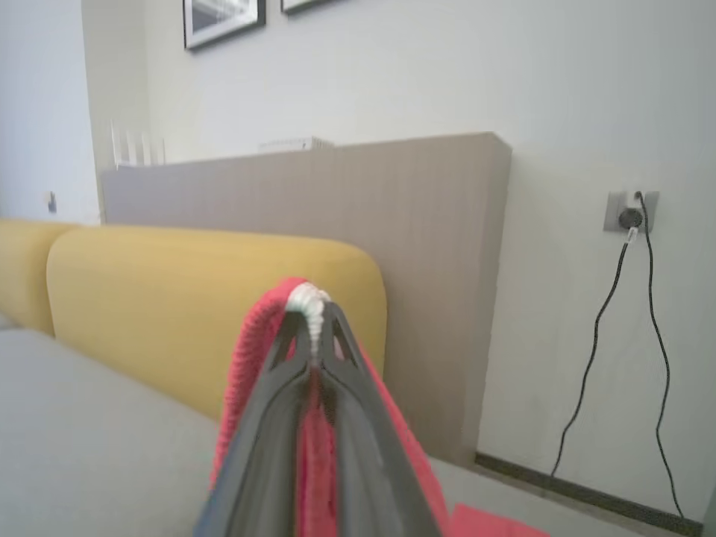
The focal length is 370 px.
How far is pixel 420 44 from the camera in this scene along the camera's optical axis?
0.998m

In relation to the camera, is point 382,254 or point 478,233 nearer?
point 478,233

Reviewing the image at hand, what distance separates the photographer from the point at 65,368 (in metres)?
0.778

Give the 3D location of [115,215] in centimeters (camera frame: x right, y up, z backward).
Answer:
(-99.2, 22.3, -138.9)

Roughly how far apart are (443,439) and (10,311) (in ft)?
5.508

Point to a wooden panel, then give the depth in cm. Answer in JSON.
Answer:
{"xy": [372, 201], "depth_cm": 83.3}

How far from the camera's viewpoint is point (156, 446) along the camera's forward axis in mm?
550

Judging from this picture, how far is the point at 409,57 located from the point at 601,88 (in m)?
0.460

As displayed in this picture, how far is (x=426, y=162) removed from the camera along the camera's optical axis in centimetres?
76.5

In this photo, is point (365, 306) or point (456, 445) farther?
point (456, 445)

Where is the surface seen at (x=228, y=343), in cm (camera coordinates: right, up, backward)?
(-25.1, -14.5, -67.9)

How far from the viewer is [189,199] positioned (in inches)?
45.02

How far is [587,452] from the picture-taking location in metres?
0.933

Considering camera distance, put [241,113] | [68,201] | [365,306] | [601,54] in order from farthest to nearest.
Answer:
[68,201] > [241,113] > [601,54] > [365,306]

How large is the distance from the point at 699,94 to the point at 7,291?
2174 millimetres

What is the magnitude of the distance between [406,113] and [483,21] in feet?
0.873

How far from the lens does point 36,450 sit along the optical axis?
1.619 feet

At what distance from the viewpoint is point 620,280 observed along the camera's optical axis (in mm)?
859
